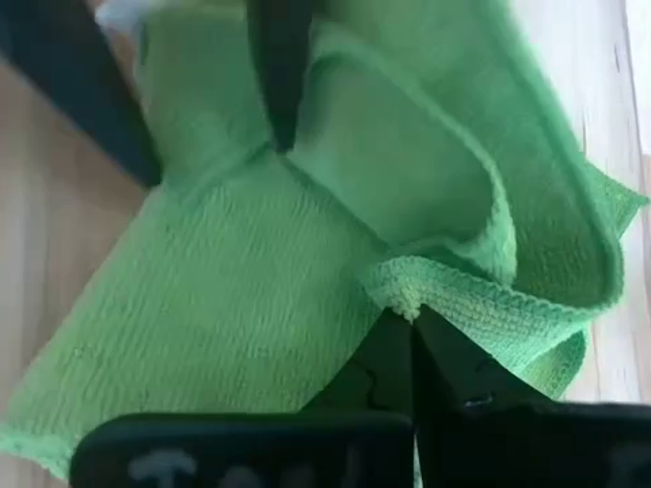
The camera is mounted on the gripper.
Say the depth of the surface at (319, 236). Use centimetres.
13.1 cm

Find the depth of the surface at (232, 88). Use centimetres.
12.3 cm

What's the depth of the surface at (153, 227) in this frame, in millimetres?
118 mm

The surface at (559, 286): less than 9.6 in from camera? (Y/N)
Y

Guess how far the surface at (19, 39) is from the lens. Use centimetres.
7.9 cm

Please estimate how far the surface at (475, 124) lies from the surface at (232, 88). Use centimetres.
6.8 cm

